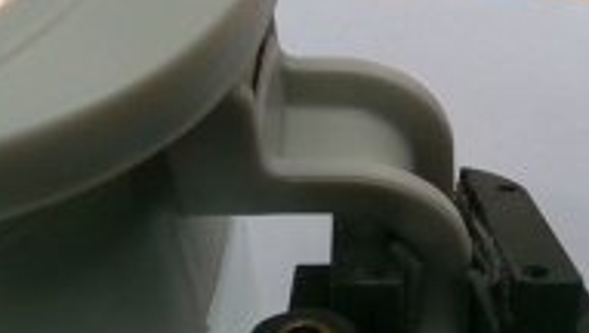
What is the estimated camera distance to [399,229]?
0.086m

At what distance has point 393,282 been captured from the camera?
0.077 metres

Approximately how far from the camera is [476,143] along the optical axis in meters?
0.259

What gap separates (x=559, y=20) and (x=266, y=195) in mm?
276

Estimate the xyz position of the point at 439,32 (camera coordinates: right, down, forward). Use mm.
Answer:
(70, -64, 316)

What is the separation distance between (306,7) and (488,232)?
0.273m

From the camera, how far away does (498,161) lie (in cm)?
25.0

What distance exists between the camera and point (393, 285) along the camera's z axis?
77 mm

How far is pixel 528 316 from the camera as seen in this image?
73 mm

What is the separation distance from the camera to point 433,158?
103mm

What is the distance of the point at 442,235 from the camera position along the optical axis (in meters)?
0.085

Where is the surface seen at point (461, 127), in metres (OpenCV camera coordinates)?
(0.068, -0.016, 0.267)

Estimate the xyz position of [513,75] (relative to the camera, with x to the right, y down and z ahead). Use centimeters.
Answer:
(9.7, -4.0, 28.7)

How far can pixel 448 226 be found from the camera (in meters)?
0.084
